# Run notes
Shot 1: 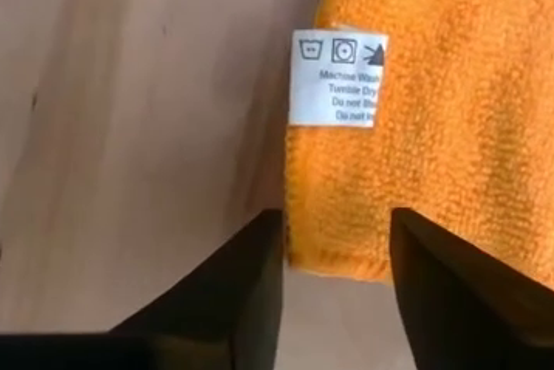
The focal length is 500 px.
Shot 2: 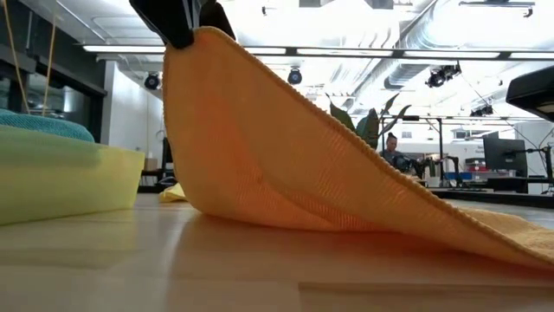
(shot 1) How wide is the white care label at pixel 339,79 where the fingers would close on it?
around 0.7 in
